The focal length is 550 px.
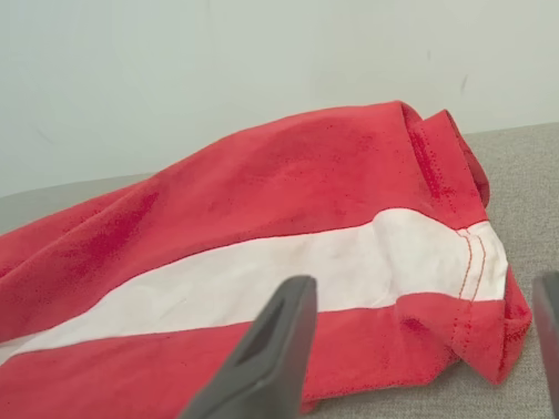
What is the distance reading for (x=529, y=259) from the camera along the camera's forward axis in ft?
0.806

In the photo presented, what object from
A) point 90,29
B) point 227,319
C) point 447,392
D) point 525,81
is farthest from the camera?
point 90,29

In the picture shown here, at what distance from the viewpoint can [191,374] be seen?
0.745ft

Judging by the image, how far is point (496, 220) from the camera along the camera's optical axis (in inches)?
11.32

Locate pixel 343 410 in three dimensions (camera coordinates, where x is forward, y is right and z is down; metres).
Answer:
(0.213, 0.024, 0.080)

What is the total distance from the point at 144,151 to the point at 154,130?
0.125 feet

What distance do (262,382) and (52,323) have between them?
23.6 cm

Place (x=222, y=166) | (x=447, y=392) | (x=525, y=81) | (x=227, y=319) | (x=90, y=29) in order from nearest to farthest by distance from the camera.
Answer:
(x=447, y=392) < (x=227, y=319) < (x=222, y=166) < (x=525, y=81) < (x=90, y=29)

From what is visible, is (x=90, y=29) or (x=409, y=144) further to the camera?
(x=90, y=29)

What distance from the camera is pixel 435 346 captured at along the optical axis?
0.195 meters

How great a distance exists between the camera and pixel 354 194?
0.250m

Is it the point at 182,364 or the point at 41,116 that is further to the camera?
the point at 41,116

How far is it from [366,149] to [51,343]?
0.160 metres

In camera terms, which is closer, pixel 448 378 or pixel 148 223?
pixel 448 378

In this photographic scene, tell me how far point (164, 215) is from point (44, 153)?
2.150ft

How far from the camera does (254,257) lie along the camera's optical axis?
25.2 centimetres

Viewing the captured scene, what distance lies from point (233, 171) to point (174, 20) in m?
0.487

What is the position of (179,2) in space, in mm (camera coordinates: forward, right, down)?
(709, -105, -233)

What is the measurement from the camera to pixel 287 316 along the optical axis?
101mm

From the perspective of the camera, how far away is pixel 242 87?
2.363ft

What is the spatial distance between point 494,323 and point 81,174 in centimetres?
79.3

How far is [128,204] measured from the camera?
12.14 inches

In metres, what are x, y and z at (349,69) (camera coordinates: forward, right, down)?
(0.652, 0.082, -0.161)
